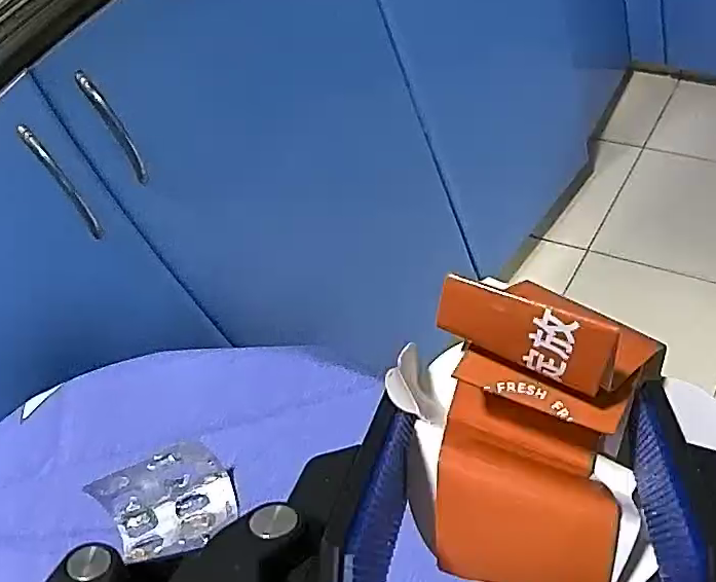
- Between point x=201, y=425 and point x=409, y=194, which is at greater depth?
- For point x=201, y=425 versus point x=409, y=194, the deeper object is point x=409, y=194.
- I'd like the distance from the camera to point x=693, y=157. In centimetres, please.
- Point x=693, y=157 appears at a camera distance of 109 cm.
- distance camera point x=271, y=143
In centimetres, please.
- Looking through the camera, point x=271, y=143 is about 62 cm away.
